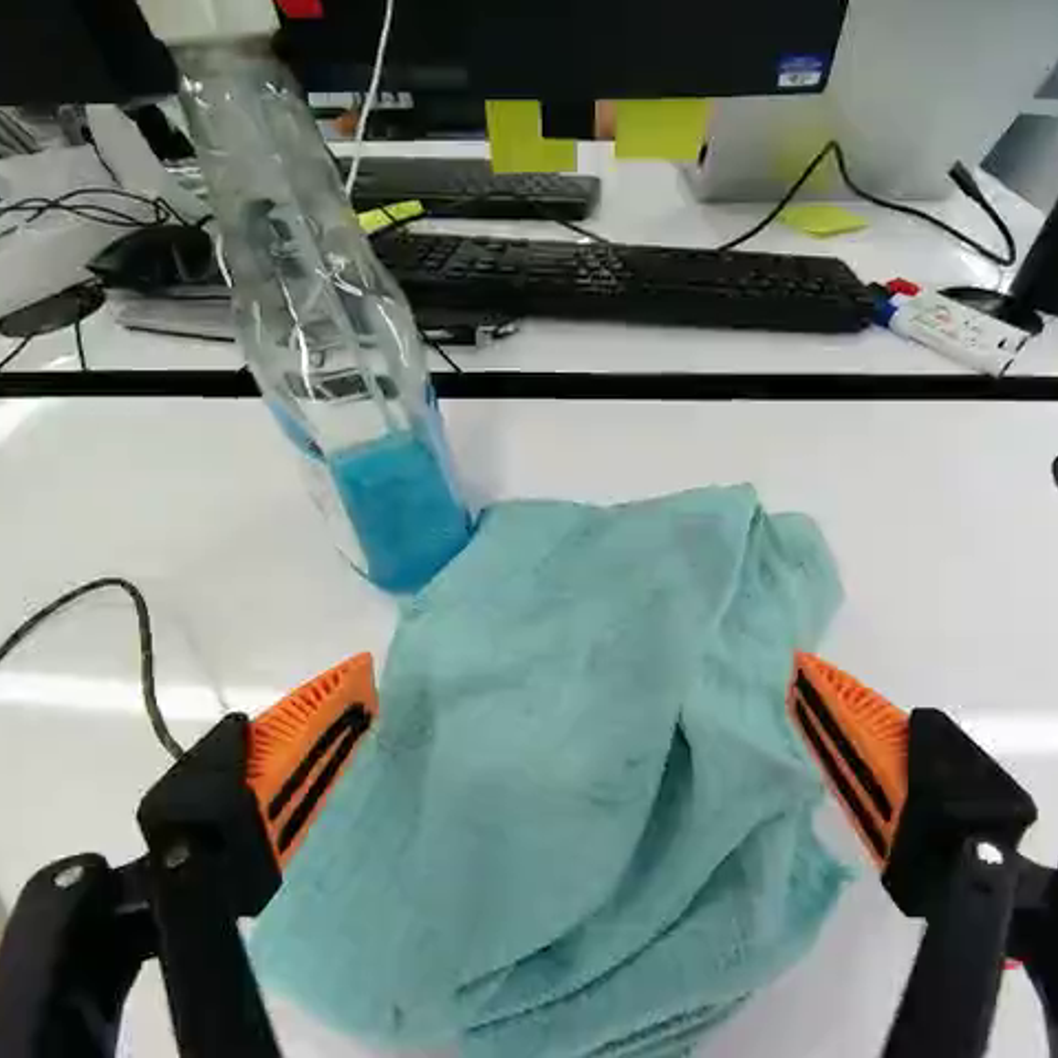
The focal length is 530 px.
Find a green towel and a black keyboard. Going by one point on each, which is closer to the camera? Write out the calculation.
Green towel: pixel (563, 860), depth ≈ 17.0 cm
Black keyboard: pixel (450, 186), depth ≈ 61.0 cm
Comparison: 17.0 < 61.0
Answer: green towel
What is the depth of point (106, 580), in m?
0.272
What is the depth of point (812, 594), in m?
0.264
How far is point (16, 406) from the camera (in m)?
0.383
